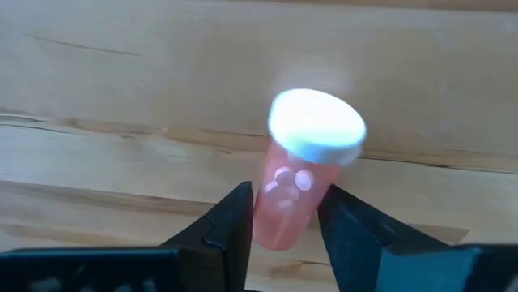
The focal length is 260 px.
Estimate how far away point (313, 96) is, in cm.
8.2
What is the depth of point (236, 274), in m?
0.069
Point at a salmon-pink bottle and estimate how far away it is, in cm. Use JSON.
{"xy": [285, 202], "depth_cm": 9.0}
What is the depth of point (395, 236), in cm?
6.2
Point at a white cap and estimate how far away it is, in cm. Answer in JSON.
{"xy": [315, 126], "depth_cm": 7.9}
